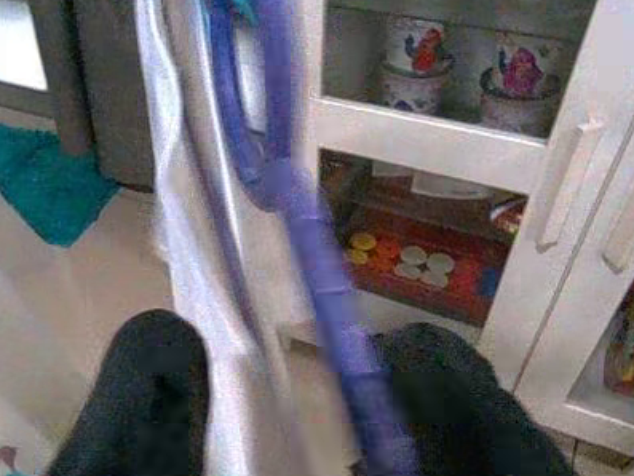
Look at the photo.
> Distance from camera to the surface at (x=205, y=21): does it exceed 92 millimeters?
yes
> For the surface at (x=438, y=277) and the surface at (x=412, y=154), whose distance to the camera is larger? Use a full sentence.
Of the surface at (x=438, y=277) and the surface at (x=412, y=154), the camera is farther from the surface at (x=438, y=277).
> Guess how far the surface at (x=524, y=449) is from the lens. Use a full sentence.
From the viewpoint of this photo, the surface at (x=524, y=449) is 68 millimeters away.
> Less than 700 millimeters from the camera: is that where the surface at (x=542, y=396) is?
no
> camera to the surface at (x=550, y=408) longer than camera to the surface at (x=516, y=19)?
yes
